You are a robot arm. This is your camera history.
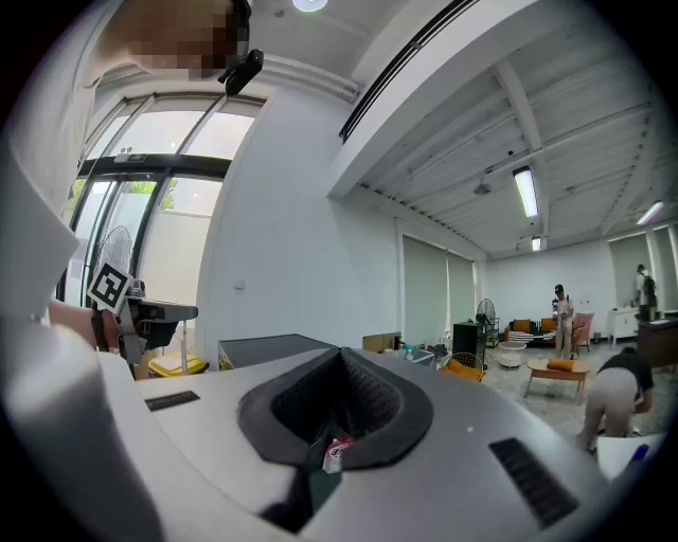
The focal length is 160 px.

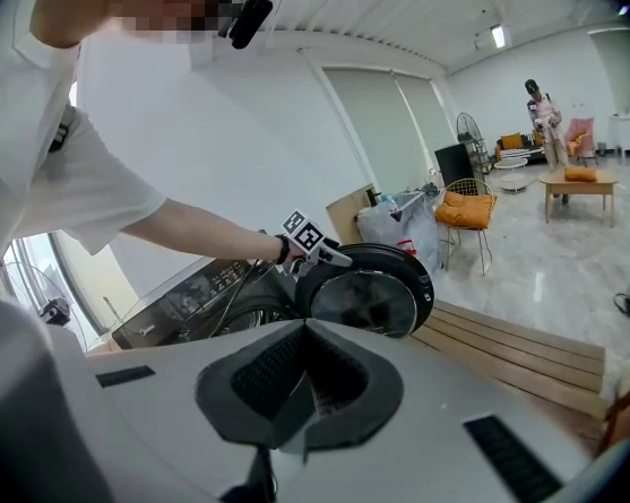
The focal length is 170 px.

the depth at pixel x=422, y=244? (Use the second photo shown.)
1.31 meters

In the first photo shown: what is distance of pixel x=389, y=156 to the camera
1.52 meters

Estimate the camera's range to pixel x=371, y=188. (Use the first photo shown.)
2.07 meters

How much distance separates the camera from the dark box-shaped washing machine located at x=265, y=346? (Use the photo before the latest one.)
0.86 meters

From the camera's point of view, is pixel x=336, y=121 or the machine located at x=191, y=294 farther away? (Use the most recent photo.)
Pixel x=336, y=121

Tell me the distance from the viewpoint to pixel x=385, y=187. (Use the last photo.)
2.06 meters

